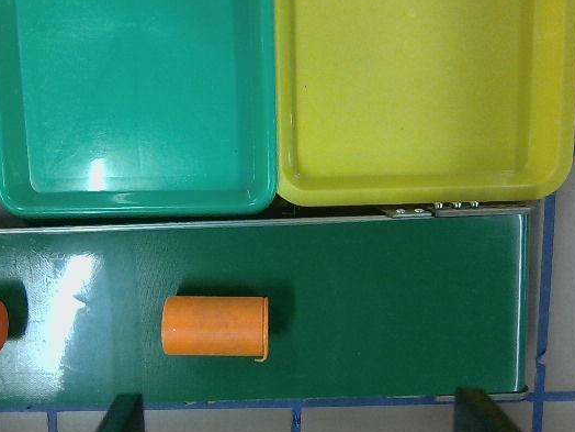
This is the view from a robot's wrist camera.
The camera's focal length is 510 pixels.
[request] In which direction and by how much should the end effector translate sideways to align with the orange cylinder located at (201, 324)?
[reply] 0.057 meters left
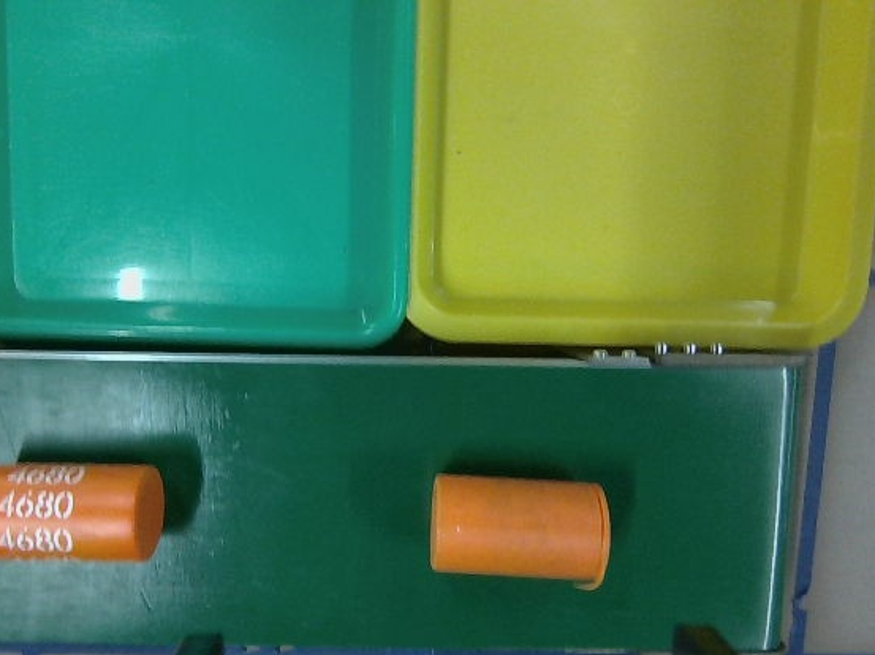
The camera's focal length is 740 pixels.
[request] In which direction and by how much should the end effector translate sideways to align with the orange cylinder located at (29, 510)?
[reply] 0.187 meters left
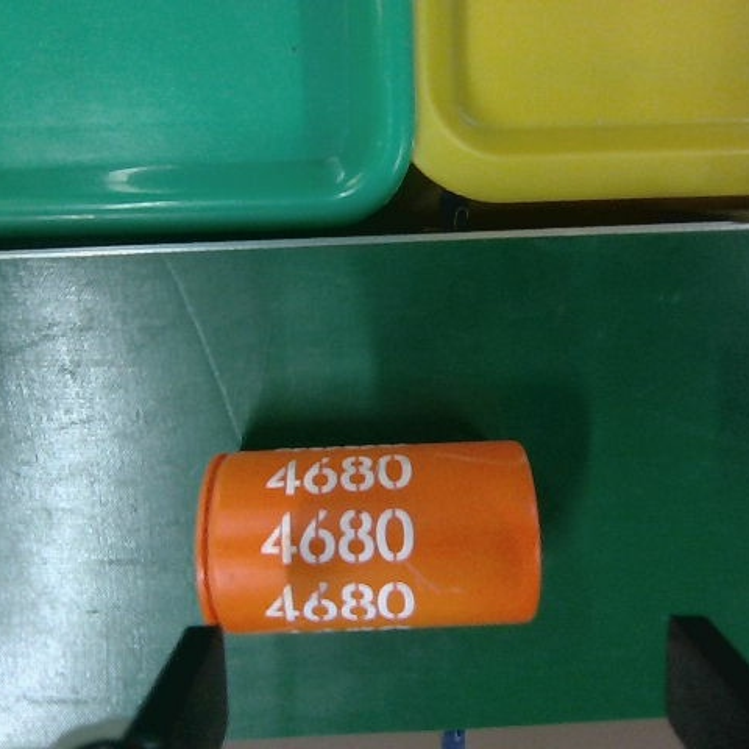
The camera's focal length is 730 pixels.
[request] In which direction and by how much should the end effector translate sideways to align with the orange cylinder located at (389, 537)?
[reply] 0.011 meters left
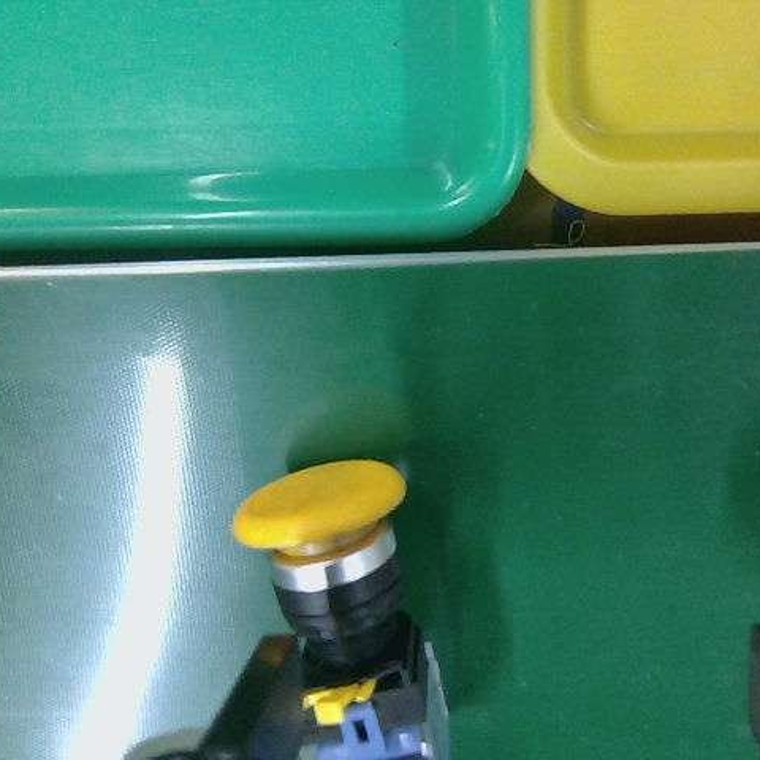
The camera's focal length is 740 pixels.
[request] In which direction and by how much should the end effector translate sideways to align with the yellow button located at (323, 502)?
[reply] 0.043 meters left
